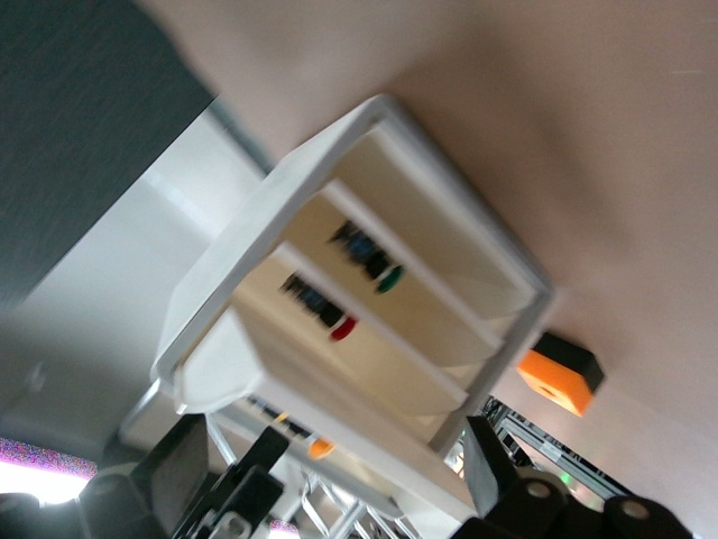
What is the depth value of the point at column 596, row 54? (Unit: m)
0.215 metres.
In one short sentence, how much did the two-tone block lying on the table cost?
The photo doesn't show what the block cost, so I can't tell.
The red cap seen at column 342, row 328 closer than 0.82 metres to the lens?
Yes.
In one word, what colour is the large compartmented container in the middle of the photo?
White
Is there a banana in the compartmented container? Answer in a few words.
No, there isn't one.
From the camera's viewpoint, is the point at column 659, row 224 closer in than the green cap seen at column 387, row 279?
Yes.
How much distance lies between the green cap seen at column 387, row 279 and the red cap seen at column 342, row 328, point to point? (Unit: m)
0.067 metres.
